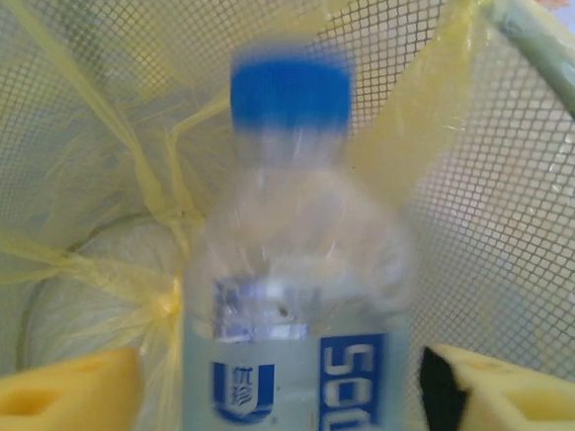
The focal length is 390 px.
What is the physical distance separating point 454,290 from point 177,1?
159mm

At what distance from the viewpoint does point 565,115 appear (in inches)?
4.58

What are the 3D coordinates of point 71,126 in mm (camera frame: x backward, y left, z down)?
(-181, 103, -43)

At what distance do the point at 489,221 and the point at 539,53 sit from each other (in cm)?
5.9

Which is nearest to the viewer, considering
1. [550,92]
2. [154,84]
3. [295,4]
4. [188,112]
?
[550,92]

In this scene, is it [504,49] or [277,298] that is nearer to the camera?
[277,298]

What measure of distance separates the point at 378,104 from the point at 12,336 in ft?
0.978

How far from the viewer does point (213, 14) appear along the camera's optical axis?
144 millimetres

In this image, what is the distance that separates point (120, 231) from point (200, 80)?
19.6cm

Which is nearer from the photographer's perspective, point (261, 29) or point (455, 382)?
point (455, 382)

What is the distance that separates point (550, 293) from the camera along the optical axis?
132 millimetres

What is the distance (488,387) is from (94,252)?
0.311m

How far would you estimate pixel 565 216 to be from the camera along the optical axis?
12.5 centimetres

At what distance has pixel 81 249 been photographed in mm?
310

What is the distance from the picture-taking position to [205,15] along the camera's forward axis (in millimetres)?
144

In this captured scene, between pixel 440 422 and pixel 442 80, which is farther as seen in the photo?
pixel 442 80

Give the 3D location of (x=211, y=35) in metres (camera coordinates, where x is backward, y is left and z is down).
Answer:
(-0.152, 0.030, -0.071)

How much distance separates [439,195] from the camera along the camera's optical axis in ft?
0.532

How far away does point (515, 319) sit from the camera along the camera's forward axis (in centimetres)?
14.5

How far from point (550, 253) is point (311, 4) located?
116mm

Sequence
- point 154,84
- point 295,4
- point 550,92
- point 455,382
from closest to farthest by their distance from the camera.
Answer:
point 455,382
point 550,92
point 295,4
point 154,84

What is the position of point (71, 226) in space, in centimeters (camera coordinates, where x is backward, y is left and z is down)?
(-27.1, 15.5, 0.8)

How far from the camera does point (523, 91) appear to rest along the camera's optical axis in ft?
0.396
